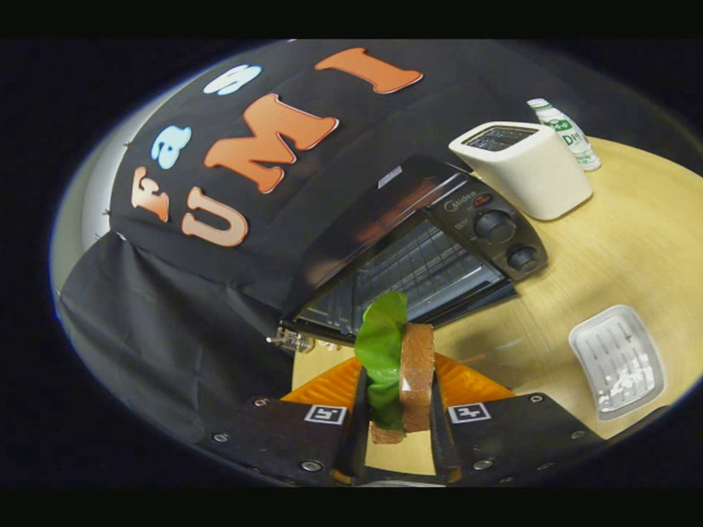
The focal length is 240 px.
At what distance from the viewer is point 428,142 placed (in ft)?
1.765

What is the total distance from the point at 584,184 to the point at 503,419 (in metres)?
0.346

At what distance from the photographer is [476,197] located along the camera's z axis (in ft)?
0.571

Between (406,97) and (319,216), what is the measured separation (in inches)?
19.00

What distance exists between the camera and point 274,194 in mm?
699

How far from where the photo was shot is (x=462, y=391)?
8.3cm

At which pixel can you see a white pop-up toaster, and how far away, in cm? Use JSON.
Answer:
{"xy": [527, 168], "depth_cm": 20.2}

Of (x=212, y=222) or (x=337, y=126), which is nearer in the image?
(x=337, y=126)

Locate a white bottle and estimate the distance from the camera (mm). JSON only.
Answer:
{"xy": [567, 135], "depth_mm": 197}

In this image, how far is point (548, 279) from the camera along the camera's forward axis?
0.218 m

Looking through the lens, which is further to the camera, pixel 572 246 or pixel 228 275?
pixel 228 275

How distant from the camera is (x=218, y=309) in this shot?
2.736ft

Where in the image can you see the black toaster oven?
(421,249)

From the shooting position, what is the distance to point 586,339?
134mm

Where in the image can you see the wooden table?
[655, 249]

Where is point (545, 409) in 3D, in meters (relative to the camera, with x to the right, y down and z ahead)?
(0.065, 0.061, 0.047)

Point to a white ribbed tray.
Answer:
(617,362)

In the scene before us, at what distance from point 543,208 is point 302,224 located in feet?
2.251

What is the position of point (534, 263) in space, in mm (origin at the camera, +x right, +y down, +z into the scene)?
(203, -3, 211)

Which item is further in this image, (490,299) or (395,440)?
(490,299)

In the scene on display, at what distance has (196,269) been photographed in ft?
2.970

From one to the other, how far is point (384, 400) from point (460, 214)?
0.573 feet

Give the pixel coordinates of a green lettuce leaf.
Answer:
(381, 344)
